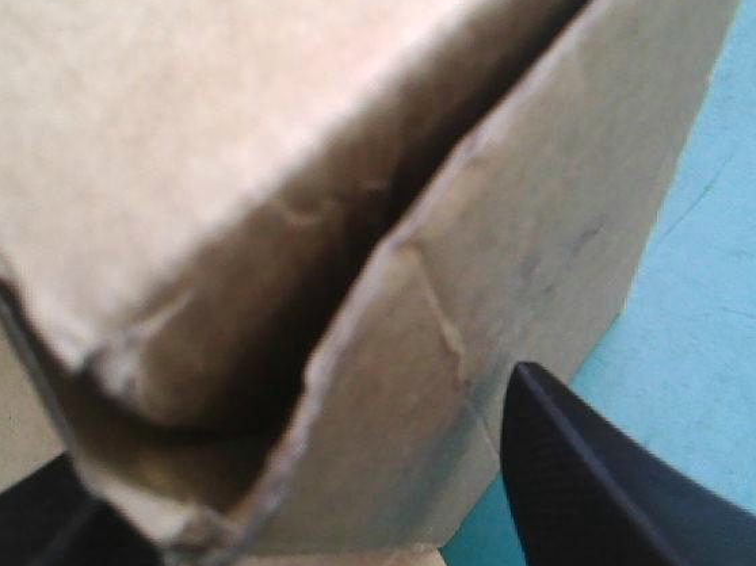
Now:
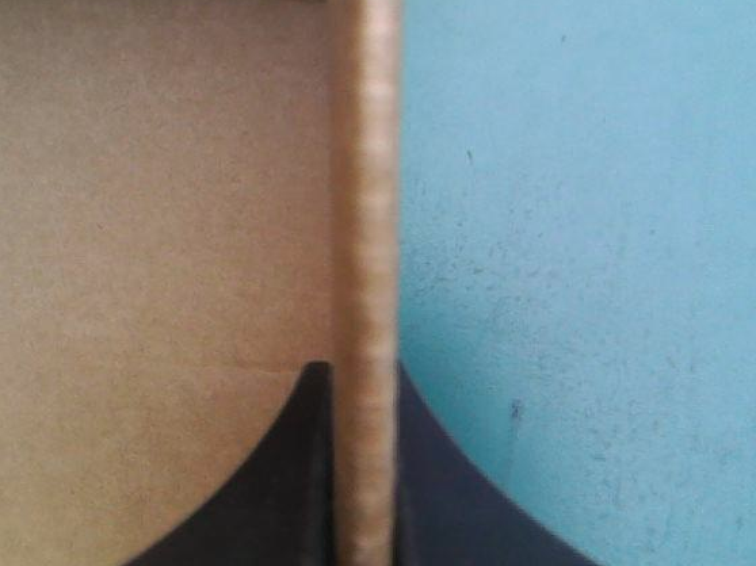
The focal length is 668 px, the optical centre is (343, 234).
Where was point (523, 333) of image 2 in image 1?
out of view
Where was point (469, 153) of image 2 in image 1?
out of view
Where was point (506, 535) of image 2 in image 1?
on the gripper
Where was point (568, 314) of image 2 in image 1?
out of view
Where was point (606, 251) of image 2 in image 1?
out of view
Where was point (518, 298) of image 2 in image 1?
out of view
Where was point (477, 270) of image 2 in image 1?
out of view
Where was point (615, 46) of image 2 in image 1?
out of view
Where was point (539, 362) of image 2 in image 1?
out of view
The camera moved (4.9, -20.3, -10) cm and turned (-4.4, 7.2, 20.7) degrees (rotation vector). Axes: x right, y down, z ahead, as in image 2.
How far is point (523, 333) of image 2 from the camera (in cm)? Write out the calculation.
Same point in image 1: out of view, so can't triangulate
Depth by eye ≈ 36.1 cm
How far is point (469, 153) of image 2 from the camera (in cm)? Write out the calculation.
Same point in image 1: out of view, so can't triangulate
Depth by eye ≈ 38.9 cm
